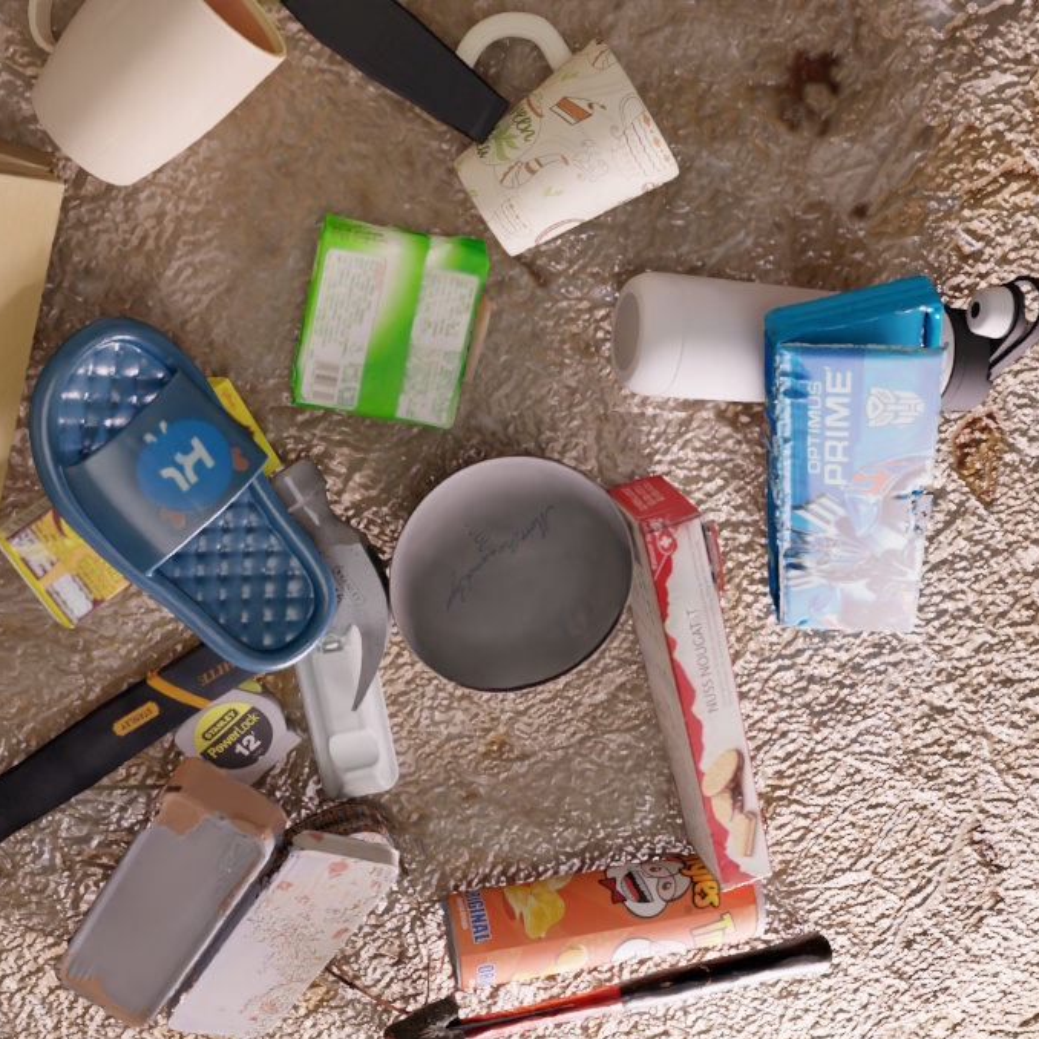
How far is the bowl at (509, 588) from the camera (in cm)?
83.3
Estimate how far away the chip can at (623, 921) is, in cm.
95.5
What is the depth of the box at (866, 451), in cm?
80.4
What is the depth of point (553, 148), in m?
0.696
